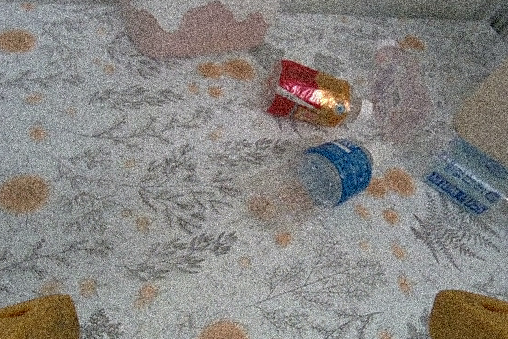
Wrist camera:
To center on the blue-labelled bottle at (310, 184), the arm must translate right.
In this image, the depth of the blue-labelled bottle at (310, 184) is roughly 14 inches.
